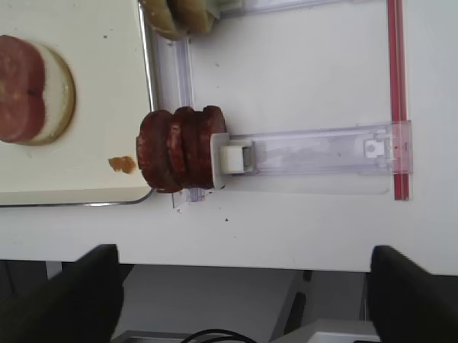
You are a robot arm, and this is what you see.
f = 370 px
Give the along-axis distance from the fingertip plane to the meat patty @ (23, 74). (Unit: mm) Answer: 225 mm.
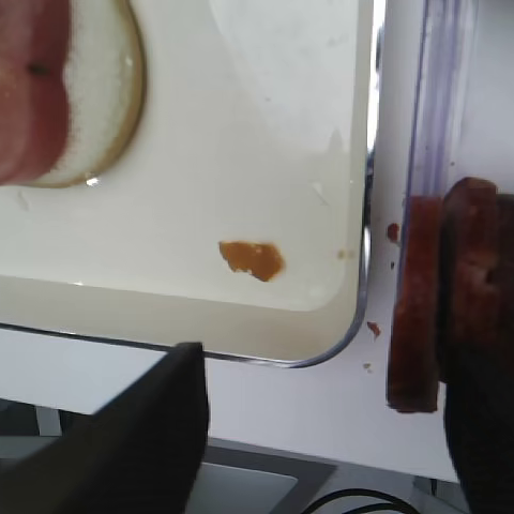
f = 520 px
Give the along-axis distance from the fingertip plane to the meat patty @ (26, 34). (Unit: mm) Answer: 78 mm.
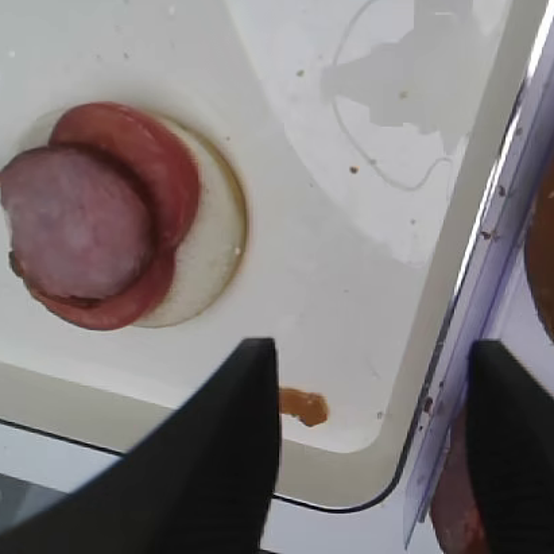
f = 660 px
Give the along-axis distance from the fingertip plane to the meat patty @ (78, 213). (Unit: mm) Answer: 113 mm.
